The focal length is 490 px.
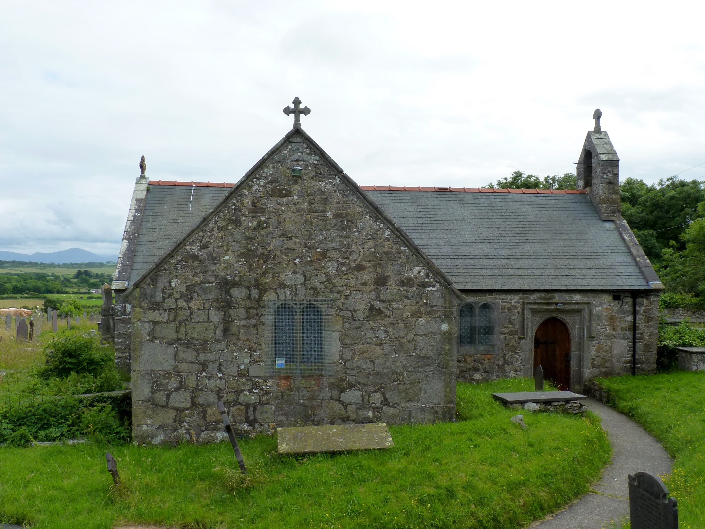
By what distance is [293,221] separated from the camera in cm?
962

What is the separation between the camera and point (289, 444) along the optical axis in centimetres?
836

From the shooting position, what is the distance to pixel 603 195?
59.9ft

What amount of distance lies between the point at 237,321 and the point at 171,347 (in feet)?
4.24

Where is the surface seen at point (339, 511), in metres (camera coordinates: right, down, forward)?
(-0.18, 3.40, 6.75)

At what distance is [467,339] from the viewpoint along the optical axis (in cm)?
1505

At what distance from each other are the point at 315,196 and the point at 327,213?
407 mm

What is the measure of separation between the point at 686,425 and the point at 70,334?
22224mm

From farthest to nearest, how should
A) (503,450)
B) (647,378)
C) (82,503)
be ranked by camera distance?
1. (647,378)
2. (503,450)
3. (82,503)

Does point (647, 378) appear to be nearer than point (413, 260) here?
No

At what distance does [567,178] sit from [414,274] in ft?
125

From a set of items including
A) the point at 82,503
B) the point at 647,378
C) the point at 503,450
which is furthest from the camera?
the point at 647,378

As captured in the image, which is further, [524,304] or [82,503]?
[524,304]

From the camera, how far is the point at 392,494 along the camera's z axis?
7.05m

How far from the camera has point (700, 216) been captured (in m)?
36.5

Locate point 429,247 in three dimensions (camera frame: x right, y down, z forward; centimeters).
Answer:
(258, -56, 1635)

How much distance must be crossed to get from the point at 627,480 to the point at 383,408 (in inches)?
179

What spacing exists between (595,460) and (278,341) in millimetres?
6424

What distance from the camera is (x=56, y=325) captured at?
25.8 metres

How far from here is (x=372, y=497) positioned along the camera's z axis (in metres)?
6.96

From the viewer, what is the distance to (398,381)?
32.3 ft

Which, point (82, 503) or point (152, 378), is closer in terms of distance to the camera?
point (82, 503)

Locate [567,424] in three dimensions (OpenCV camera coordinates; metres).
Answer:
(4.49, 3.34, 10.18)
